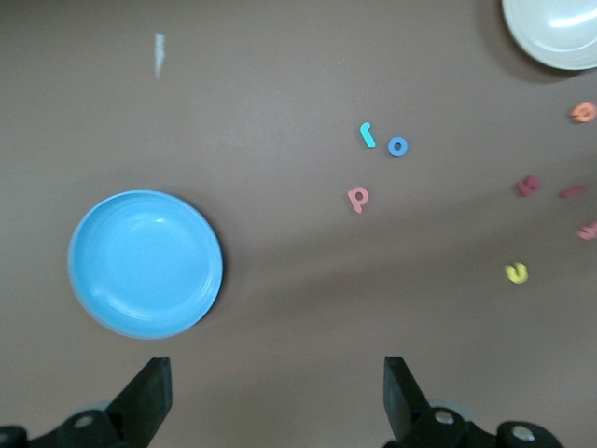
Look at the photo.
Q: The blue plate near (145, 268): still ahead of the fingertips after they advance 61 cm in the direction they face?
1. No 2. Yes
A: 1.
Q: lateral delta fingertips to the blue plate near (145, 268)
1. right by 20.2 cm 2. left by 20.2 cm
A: 2.
